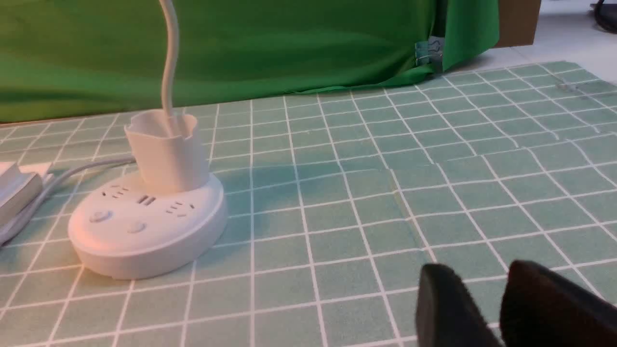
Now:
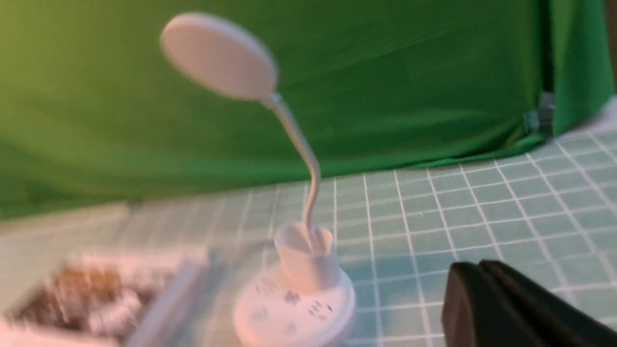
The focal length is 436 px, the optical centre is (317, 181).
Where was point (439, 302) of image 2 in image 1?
[319, 205]
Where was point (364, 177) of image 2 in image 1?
[251, 102]
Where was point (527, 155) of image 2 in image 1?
[415, 86]
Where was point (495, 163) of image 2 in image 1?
[385, 91]
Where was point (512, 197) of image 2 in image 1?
[399, 118]
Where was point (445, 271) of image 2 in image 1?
[327, 176]
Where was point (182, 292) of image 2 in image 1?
[5, 198]
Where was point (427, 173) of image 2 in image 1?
[317, 99]
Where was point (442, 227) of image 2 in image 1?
[328, 142]
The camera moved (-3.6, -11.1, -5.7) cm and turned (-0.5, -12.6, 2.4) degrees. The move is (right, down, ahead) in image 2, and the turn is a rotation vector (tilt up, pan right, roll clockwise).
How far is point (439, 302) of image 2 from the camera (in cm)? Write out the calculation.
Same point in image 1: (319, 205)
Lens distortion: small
With the camera's turn undone = (319, 205) rotated by (0.5, 12.6, -2.4) degrees = (417, 200)
Disparity in y = 200 − 302 = -102 px
Pixels from centre = 200 − 181 = 19 px
Depth = (focal length × move down − pixels from centre × move ahead) / disparity = (436 × (-11.1) − 19 × (-5.7)) / (-102) = (-4839.6 − (-108.3)) / (-102) = -4731.3 / (-102) = 46.4 cm
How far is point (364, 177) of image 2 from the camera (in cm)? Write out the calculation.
Same point in image 1: (251, 102)
Lens distortion: small
With the camera's turn undone = (251, 102) rotated by (0.5, 12.6, -2.4) degrees = (344, 100)
Disparity in y = 100 − 177 = -77 px
Pixels from centre = 100 − 181 = -81 px
Depth = (focal length × move down − pixels from centre × move ahead) / disparity = (436 × (-11.1) − (-81) × (-5.7)) / (-77) = (-4839.6 − 461.7) / (-77) = -5301.3 / (-77) = 68.8 cm
